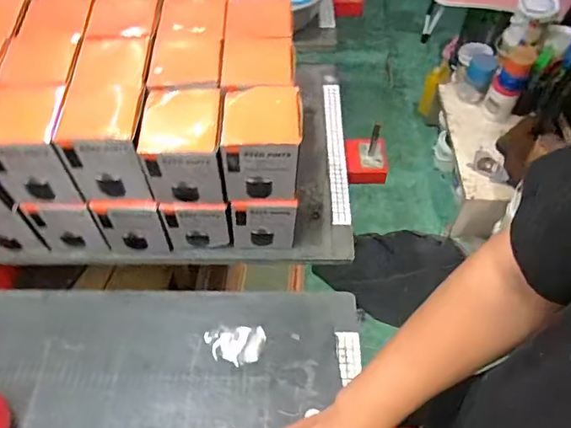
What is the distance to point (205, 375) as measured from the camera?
2.101ft

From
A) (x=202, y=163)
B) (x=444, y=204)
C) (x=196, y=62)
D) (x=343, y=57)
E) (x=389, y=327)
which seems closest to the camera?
(x=202, y=163)

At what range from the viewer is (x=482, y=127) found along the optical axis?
171.1cm

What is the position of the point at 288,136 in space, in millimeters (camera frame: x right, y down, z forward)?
(3, -87, 554)

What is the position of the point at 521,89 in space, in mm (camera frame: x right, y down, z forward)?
(762, -402, 1578)

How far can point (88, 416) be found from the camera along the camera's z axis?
61.2 cm

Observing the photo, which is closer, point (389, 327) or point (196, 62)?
point (196, 62)

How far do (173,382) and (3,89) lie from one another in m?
0.42

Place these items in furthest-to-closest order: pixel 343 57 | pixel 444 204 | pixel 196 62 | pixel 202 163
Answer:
pixel 343 57
pixel 444 204
pixel 196 62
pixel 202 163

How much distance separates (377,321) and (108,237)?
104.4cm

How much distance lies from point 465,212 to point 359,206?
1.292ft

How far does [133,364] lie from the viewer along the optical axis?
2.133 feet

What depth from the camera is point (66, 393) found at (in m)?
0.63

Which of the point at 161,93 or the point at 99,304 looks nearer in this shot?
the point at 161,93

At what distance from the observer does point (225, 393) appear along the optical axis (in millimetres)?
627

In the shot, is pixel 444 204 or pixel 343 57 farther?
pixel 343 57

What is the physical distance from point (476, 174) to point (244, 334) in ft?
3.76

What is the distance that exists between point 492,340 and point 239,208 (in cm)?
35.5

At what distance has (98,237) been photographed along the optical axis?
70.8 cm

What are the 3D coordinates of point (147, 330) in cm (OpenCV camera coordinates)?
(-19.2, 16.2, 67.7)

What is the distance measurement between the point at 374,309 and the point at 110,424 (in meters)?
1.07

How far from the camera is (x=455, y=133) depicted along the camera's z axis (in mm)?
1741

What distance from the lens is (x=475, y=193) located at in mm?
1532
